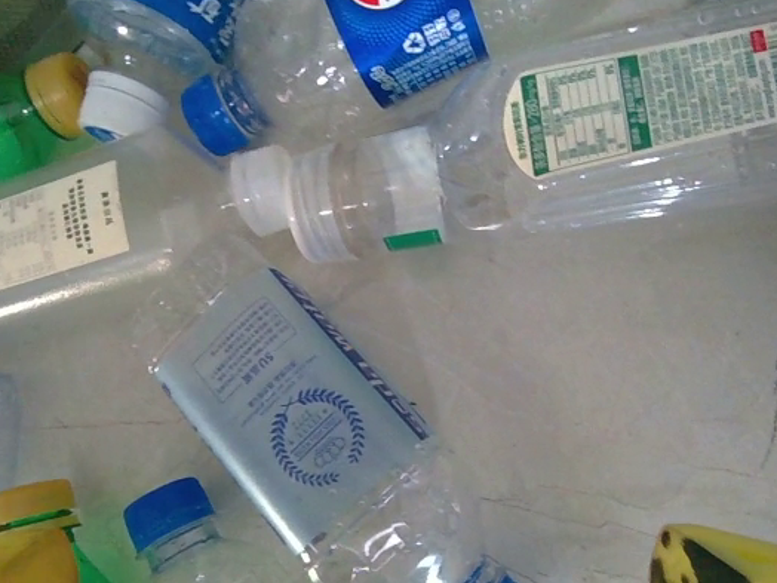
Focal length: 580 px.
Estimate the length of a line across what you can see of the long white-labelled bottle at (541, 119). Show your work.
Actual span ≈ 5.1 cm
Edges: (525, 54), (568, 227)
Span in pixels = √((568 - 525)² + (227 - 54)²) = 178 px
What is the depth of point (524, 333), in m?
0.217
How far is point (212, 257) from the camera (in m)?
0.200
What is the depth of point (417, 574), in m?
0.176
